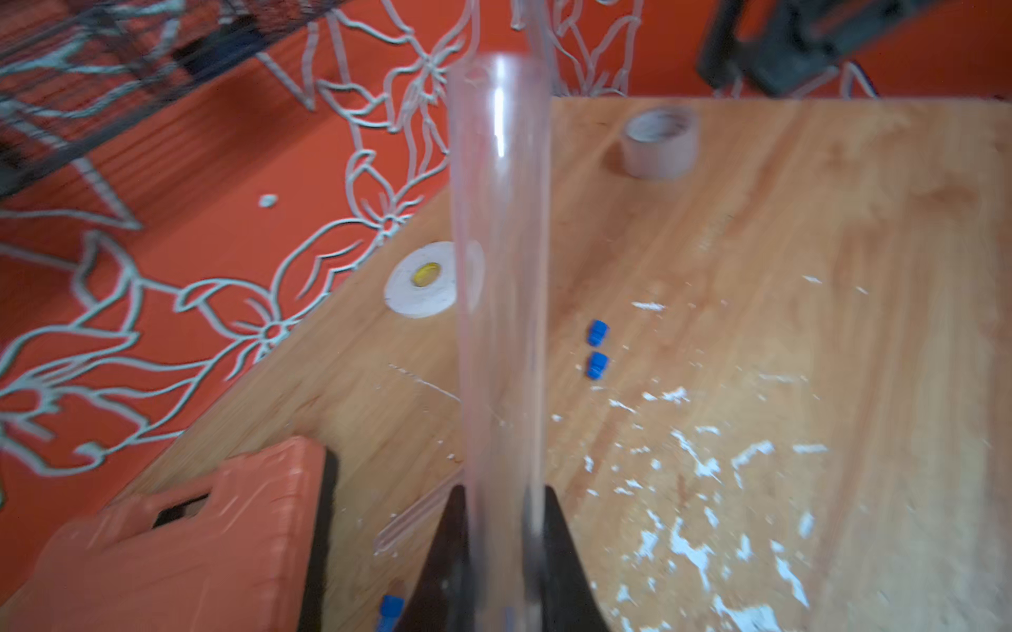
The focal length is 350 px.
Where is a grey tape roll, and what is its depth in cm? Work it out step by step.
Location: (662, 132)
Endpoints: (659, 108), (659, 178)
Size in pixels = 178 − 108 = 70 px
True size ≈ 9.5 cm
Distance = focal length × true size / size in pixels = 350 × 9.5 / 70 = 47.5 cm
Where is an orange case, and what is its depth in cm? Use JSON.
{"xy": [208, 571], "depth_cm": 26.3}
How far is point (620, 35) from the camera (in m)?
0.645
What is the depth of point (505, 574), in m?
0.065
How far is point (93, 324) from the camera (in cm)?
38.7
